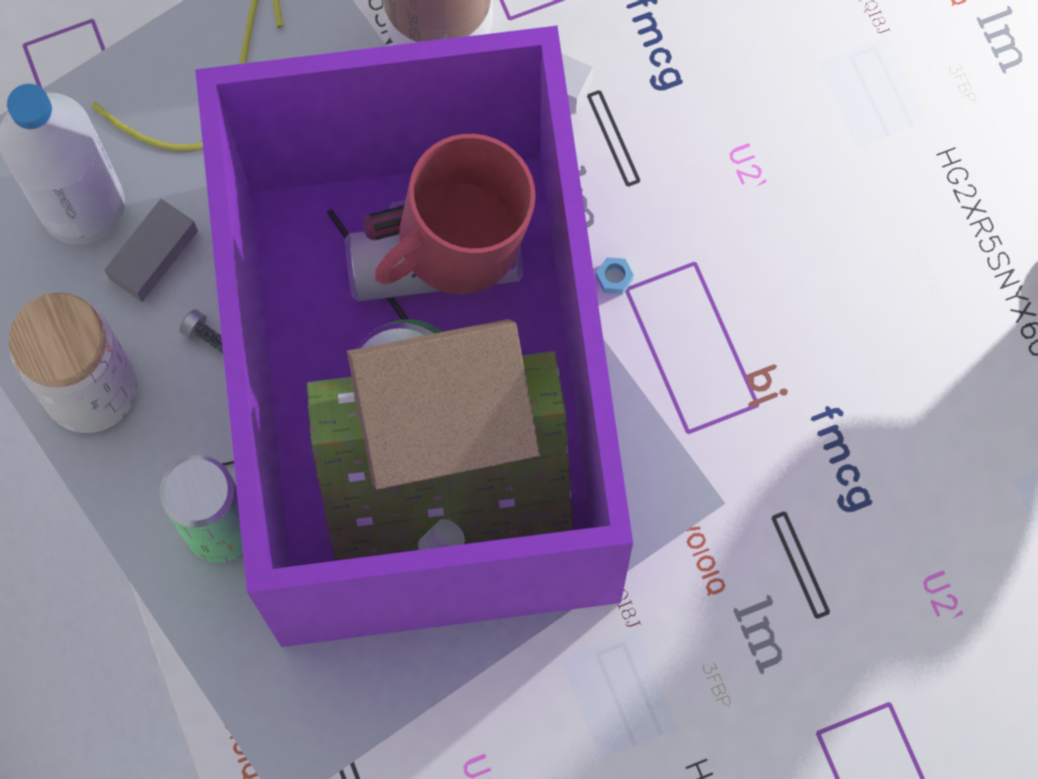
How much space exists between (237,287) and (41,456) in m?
0.967

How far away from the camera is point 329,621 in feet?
5.529

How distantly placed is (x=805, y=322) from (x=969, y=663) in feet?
0.962

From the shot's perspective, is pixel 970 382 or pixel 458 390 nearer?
pixel 458 390

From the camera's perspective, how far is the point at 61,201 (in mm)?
1752

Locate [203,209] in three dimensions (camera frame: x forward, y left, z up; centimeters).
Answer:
(185.4, 25.2, 14.4)

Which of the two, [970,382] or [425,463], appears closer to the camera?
[425,463]

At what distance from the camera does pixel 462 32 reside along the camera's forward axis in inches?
72.37

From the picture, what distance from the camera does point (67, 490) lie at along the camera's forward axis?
2503 mm

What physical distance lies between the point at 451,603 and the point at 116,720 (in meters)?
0.865

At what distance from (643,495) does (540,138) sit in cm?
29.2

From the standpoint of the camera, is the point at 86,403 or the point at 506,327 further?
the point at 86,403

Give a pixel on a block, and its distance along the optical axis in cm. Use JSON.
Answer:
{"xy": [151, 250], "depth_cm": 181.9}

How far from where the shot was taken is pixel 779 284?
183.5 cm

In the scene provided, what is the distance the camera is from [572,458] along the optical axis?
179.4 cm

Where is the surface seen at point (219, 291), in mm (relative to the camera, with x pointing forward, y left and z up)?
(1604, 207, 68)

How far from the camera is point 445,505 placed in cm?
168.3

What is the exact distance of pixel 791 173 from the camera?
1861mm
